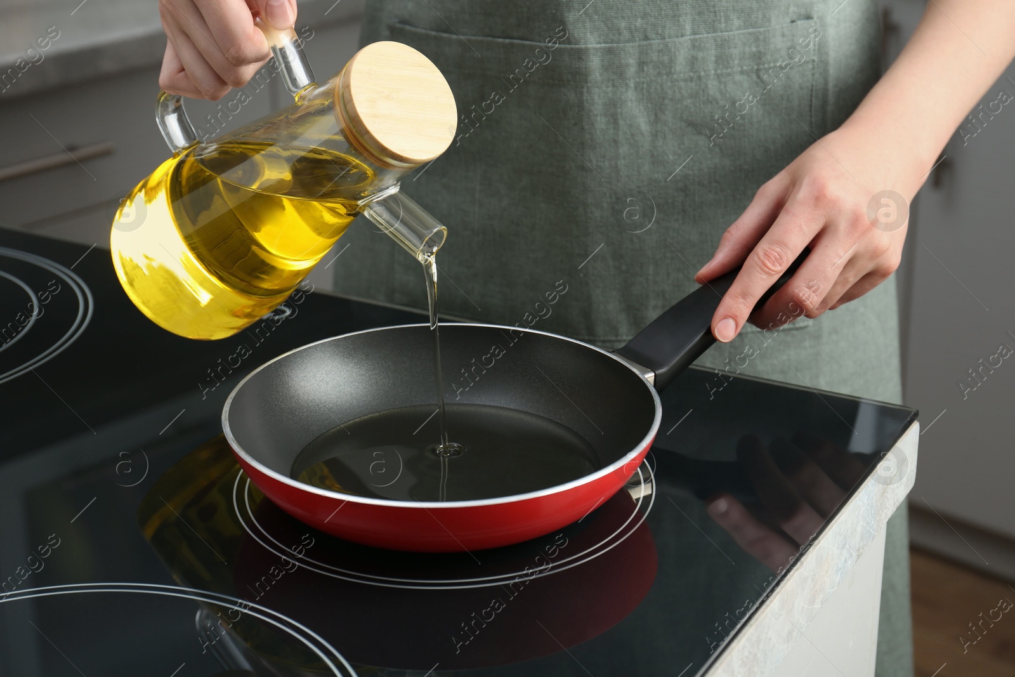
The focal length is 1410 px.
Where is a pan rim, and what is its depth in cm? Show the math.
Location: (446, 504)
Endpoints: (228, 438), (660, 422)
Size in pixels = √((660 - 228)² + (438 - 422)²) = 432 px
Real size ≈ 21.4 cm
Distance from the camera = focal length · real size / size in pixels = 1410 · 21.4 / 432 = 69.8 cm
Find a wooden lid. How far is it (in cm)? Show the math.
Location: (396, 105)
Endpoints: (354, 56), (438, 155)
Size in pixels = √((438 - 354)² + (155 - 56)²) = 130 px
Real size ≈ 6.2 cm
Distance from the camera = focal length · real size / size in pixels = 1410 · 6.2 / 130 = 67.2 cm
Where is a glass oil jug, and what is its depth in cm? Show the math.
Location: (280, 188)
Endpoints: (128, 291), (445, 81)
Size in pixels = √((445 - 128)² + (291 - 81)²) = 380 px
Real size ≈ 20.1 cm
Distance from the camera = focal length · real size / size in pixels = 1410 · 20.1 / 380 = 74.6 cm
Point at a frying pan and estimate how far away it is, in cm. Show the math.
Location: (507, 382)
Endpoints: (235, 451), (795, 268)
Size in pixels = √((795 - 235)² + (451 - 268)²) = 589 px
Real size ≈ 34.2 cm
Distance from the camera = focal length · real size / size in pixels = 1410 · 34.2 / 589 = 81.9 cm
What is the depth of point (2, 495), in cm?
78.1
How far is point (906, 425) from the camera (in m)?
0.799
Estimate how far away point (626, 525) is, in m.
0.734
